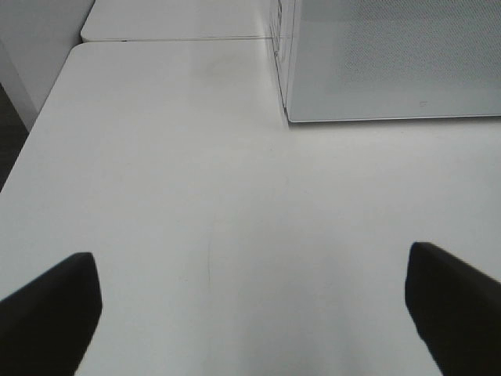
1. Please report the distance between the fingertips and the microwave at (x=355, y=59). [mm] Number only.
398
